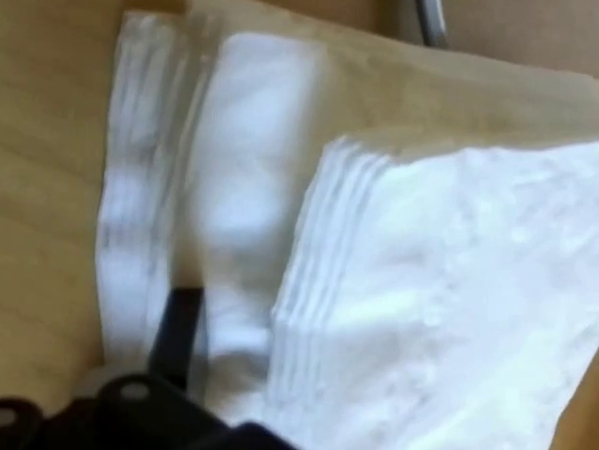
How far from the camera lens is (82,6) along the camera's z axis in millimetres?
135

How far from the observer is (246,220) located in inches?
6.13

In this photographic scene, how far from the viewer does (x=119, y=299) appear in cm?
15.6

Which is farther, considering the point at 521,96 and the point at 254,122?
the point at 521,96

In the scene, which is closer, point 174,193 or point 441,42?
point 174,193

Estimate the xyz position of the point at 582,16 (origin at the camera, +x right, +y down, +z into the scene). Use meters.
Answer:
(0.088, -0.065, 0.237)

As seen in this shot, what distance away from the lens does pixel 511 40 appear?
0.22 metres

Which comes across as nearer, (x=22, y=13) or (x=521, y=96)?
(x=22, y=13)

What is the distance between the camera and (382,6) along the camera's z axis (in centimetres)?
18.2

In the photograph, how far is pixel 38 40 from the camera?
0.432ft

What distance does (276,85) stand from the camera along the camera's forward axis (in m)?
0.15

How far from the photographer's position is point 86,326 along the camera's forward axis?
15.6 cm

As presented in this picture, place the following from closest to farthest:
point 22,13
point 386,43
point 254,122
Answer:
point 22,13, point 254,122, point 386,43

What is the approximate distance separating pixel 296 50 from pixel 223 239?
0.135 ft

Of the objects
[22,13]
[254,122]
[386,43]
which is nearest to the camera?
[22,13]

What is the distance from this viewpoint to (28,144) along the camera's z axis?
5.36 inches

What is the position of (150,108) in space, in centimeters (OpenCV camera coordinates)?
(-2.9, -2.3, 14.6)

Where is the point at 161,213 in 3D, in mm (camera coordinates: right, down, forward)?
(-28, -2, 150)

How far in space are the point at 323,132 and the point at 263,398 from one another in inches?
2.46

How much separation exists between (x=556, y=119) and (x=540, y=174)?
0.02 metres

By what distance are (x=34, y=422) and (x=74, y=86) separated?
0.208ft

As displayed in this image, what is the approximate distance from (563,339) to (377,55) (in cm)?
11.9
